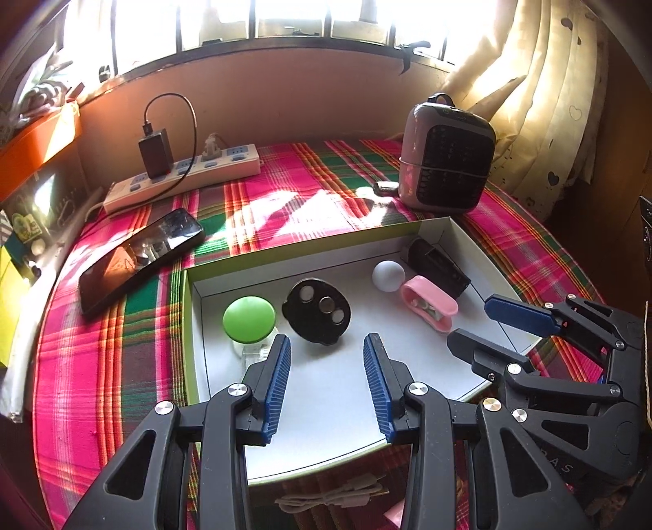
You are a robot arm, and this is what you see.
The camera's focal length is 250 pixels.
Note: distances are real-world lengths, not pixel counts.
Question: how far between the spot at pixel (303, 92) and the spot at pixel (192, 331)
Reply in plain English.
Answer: 45.4 cm or so.

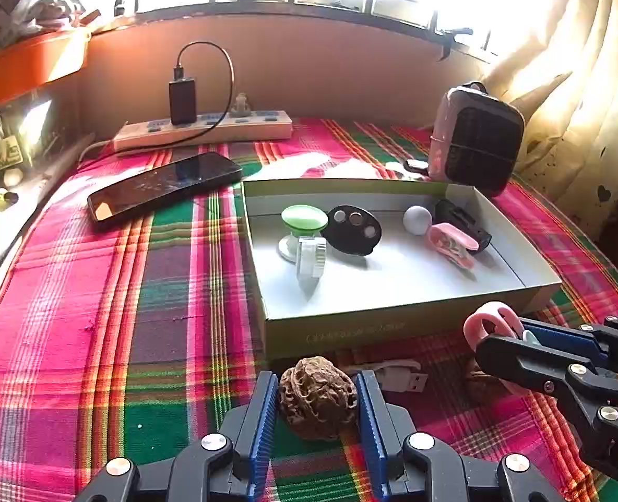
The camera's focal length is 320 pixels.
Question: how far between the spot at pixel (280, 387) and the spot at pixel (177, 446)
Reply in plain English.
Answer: 7.2 cm or so.

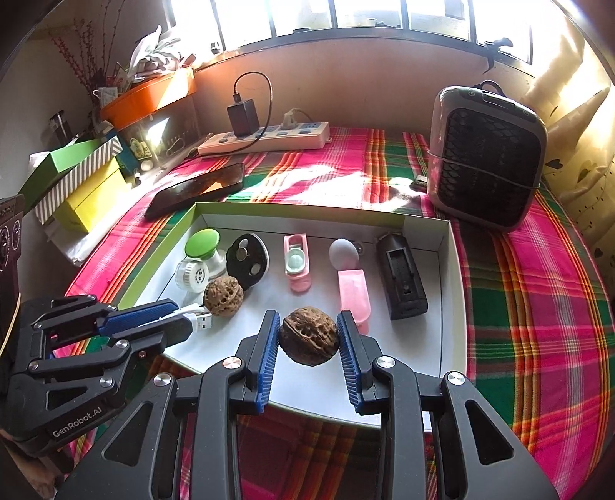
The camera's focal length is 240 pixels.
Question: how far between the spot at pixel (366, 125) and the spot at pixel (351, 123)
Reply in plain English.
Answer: 3.2 cm or so.

